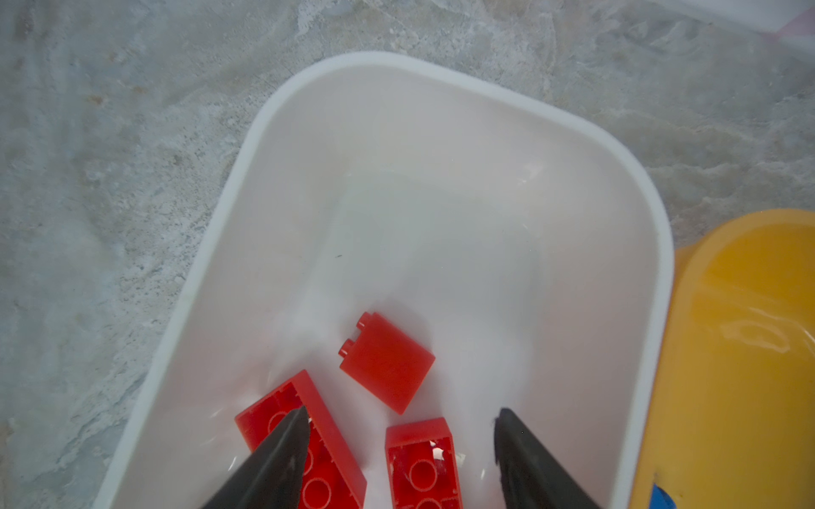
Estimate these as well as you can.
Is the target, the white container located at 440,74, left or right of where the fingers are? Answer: With the gripper as reference, the white container located at 440,74 sits to the right.
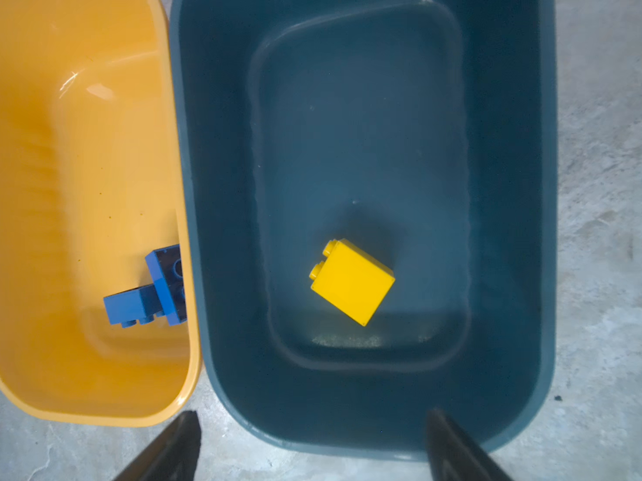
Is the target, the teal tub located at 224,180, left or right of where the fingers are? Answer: With the gripper as reference, the teal tub located at 224,180 sits to the left.
